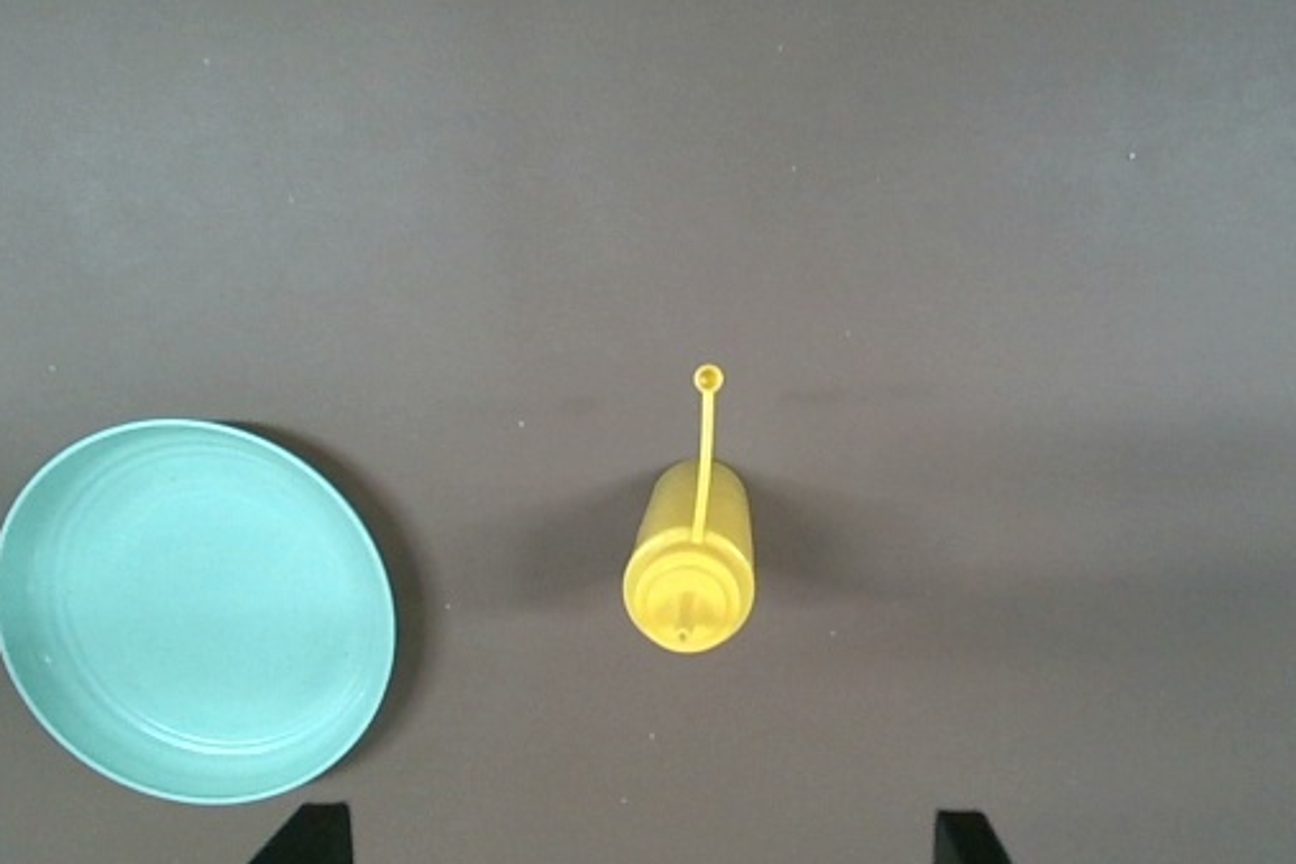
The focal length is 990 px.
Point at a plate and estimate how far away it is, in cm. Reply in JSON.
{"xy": [190, 596], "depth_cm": 50.1}
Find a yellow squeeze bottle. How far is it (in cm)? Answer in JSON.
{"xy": [691, 571], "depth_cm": 34.6}
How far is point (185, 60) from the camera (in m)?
0.455
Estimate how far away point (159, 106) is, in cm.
45.9
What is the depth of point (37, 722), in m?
0.521
